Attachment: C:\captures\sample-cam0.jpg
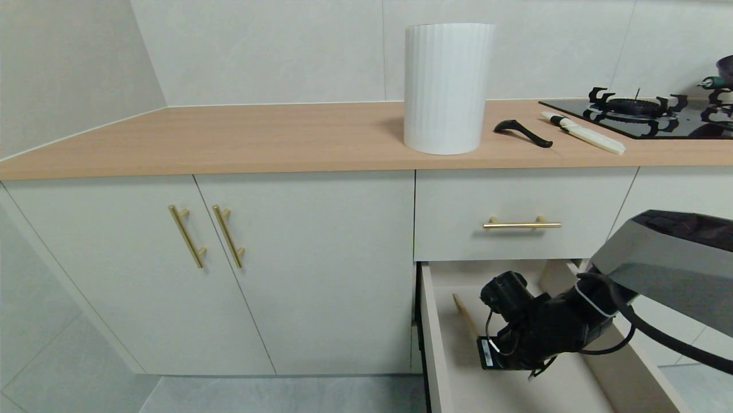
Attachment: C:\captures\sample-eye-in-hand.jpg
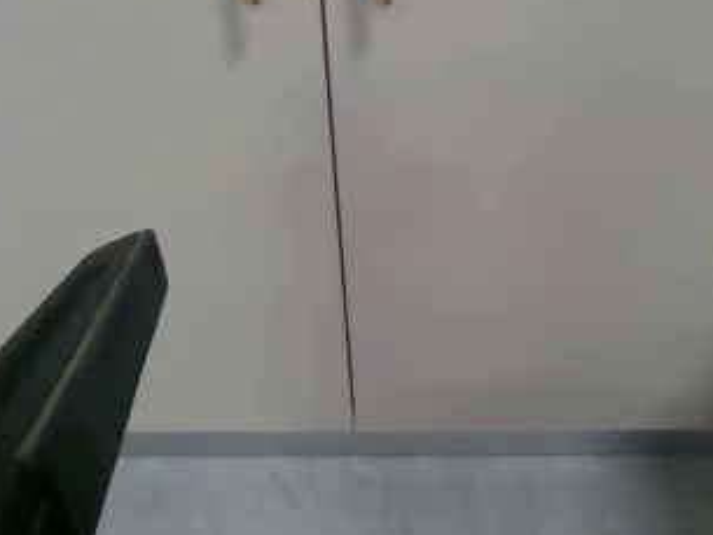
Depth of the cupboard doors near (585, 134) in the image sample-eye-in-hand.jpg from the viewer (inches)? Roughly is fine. 21
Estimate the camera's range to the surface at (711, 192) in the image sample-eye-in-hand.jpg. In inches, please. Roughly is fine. 22
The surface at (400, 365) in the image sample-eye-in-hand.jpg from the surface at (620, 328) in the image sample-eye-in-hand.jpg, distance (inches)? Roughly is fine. 8
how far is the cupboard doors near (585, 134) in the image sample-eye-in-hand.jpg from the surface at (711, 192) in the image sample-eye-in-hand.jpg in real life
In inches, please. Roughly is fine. 5
